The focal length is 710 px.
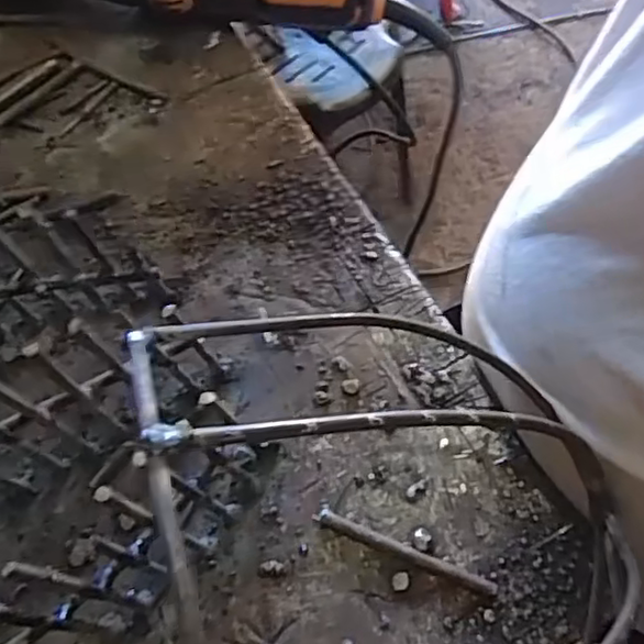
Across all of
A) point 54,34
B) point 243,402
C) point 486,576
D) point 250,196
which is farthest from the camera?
point 54,34

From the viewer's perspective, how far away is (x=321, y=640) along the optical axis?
0.32 meters

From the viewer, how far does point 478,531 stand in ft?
1.11

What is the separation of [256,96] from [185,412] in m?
0.22

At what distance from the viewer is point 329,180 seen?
433 millimetres

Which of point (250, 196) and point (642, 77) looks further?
point (250, 196)

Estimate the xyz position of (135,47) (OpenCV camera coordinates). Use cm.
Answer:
(-12.7, -18.7, 49.1)

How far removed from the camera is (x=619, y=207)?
0.821 ft

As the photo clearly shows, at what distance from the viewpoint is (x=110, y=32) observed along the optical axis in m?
0.50

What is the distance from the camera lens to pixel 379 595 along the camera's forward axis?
1.078 feet

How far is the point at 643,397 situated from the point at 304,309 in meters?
0.19

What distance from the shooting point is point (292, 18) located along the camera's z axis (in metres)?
0.47

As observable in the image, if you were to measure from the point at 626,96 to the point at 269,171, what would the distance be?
233 millimetres

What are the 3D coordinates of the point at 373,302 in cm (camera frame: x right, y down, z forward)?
(2.9, -1.1, 39.7)

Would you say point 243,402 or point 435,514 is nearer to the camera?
point 435,514

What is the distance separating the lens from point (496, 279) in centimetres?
33.5

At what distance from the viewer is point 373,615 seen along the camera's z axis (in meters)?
0.33

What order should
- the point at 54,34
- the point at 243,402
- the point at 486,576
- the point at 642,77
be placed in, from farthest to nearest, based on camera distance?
the point at 54,34 → the point at 243,402 → the point at 486,576 → the point at 642,77

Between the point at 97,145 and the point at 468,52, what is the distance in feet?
4.65

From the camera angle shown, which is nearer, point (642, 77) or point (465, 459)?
point (642, 77)

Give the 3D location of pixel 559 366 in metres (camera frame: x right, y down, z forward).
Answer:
(0.100, 0.019, 0.293)

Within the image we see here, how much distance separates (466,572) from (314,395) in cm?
11.7

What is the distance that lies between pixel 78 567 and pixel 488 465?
206 mm
